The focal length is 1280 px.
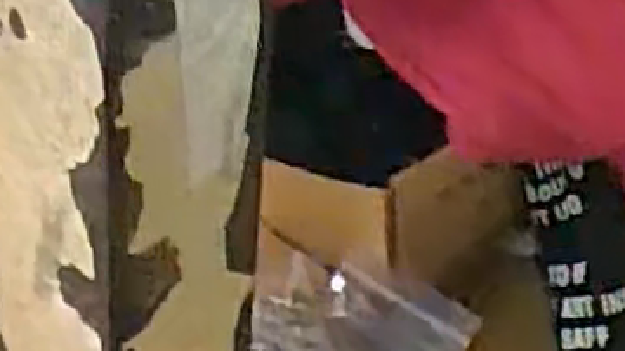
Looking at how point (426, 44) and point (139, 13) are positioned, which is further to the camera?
point (426, 44)

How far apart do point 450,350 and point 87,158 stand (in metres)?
0.338

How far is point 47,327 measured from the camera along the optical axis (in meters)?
0.246

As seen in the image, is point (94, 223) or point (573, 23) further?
point (573, 23)

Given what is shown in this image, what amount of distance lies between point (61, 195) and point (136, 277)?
0.79 inches

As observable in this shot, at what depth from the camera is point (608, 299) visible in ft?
1.858

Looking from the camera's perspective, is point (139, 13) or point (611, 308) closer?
point (139, 13)

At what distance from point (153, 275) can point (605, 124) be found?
12.91 inches

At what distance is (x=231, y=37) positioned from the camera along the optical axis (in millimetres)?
212

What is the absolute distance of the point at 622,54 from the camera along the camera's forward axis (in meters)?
0.522

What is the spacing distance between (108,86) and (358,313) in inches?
13.45

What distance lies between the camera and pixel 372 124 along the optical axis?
21.98 inches

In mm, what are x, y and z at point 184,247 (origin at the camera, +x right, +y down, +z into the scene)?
(-24, 13, 236)

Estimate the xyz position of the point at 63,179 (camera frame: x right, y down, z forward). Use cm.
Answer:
(-4.3, 0.1, 21.9)

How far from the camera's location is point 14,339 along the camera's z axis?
0.853 ft

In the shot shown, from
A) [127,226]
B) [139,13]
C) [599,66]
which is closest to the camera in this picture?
[139,13]

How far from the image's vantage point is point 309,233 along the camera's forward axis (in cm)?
55.3

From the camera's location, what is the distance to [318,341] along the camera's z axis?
20.41 inches

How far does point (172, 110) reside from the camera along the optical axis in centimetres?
21.2

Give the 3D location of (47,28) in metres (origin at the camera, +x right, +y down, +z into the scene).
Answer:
(-0.043, -0.024, 0.202)

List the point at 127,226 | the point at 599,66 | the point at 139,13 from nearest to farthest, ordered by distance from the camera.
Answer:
the point at 139,13, the point at 127,226, the point at 599,66

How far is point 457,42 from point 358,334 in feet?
0.412
